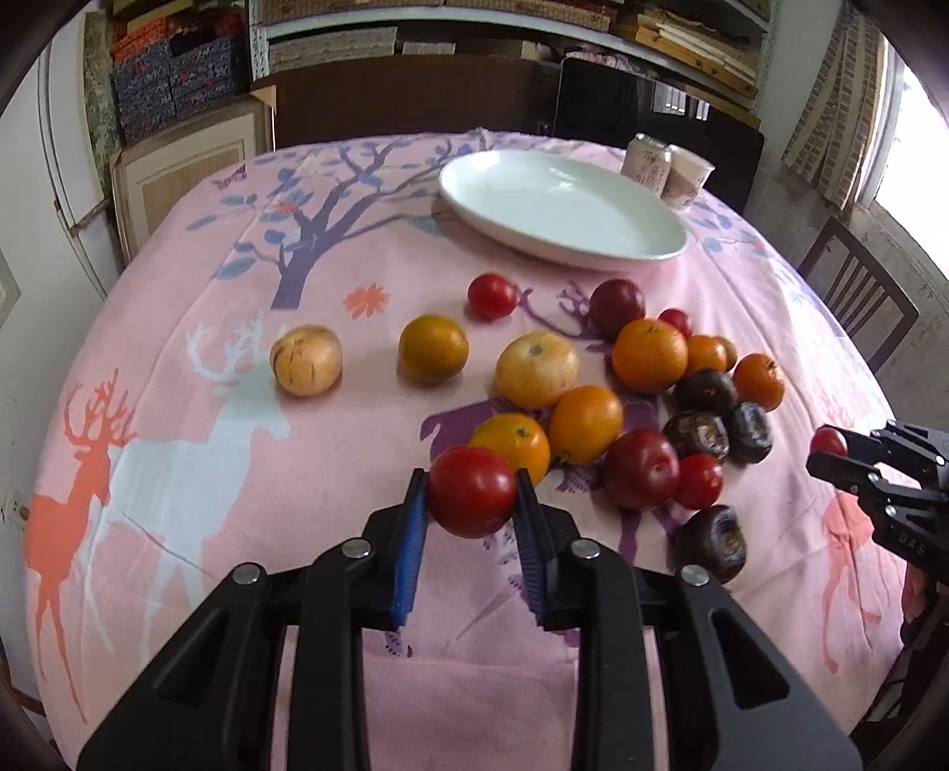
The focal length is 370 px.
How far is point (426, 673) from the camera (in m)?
0.114
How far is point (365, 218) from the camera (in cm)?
30.4
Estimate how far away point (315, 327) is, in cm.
18.7
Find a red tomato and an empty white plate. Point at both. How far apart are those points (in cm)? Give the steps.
Red tomato: pixel (471, 490), depth ~ 10.7 cm
Empty white plate: pixel (564, 207), depth ~ 34.6 cm
Offset across the image ~ 24.7 cm
Depth offset = 34.6 - 10.7 = 23.9 cm
Total distance = sqrt(offset across the image**2 + depth offset**2) = sqrt(24.7**2 + 23.9**2) = 34.4 cm
